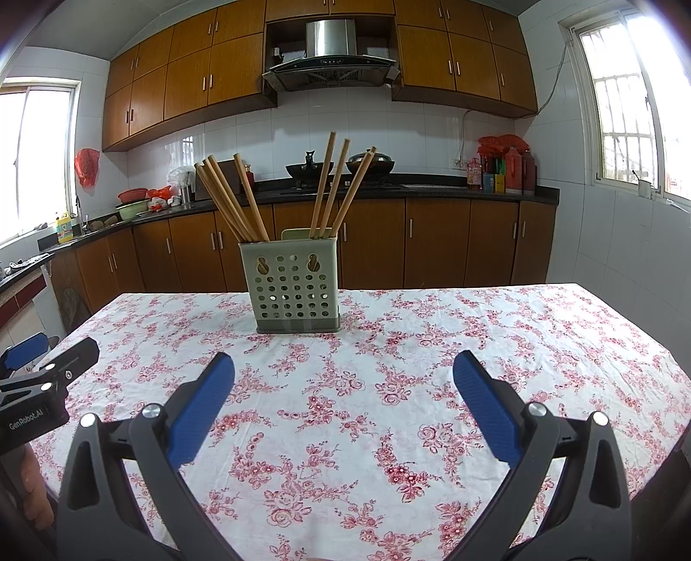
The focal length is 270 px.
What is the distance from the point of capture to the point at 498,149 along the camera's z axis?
1.57m

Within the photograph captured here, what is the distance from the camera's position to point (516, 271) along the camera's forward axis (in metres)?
1.57

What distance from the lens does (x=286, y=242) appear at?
13.02 inches

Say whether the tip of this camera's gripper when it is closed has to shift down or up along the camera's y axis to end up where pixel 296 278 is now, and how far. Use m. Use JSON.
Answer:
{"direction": "up", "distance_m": 0.041}

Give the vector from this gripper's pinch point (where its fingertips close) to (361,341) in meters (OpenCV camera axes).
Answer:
(0.023, 0.048, 0.234)

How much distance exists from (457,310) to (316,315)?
24.6cm

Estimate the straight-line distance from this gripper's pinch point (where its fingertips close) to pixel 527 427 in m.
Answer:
0.09

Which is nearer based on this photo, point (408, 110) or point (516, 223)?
point (516, 223)

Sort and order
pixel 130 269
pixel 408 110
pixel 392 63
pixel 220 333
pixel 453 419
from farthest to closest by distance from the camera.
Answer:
1. pixel 408 110
2. pixel 130 269
3. pixel 392 63
4. pixel 220 333
5. pixel 453 419

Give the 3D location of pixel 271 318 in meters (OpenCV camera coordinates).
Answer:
(-0.108, 0.054, 0.381)

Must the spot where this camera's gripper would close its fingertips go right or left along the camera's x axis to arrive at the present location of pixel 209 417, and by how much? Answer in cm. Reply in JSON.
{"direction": "left", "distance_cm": 5.2}

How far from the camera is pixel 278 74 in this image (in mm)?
1268

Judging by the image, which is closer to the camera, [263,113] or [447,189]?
[447,189]

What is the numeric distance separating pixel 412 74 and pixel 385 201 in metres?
0.93

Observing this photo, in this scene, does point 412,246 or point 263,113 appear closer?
point 412,246

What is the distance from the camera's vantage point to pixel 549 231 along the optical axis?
1453mm

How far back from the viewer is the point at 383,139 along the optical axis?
5.876 ft

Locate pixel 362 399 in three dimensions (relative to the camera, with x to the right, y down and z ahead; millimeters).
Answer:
(19, 125, 262)

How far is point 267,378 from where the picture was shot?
11.53 inches

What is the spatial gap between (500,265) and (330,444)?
1733 mm

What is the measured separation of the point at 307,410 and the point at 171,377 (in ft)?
0.63

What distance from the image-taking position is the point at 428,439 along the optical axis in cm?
20.5

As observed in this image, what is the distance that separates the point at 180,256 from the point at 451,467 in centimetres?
183.1

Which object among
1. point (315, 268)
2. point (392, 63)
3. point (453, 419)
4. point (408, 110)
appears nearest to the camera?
point (453, 419)

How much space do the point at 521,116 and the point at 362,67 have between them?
1379mm

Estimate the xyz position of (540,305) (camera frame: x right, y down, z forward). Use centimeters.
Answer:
(39.4, 4.8, 42.5)

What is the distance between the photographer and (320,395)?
268 millimetres
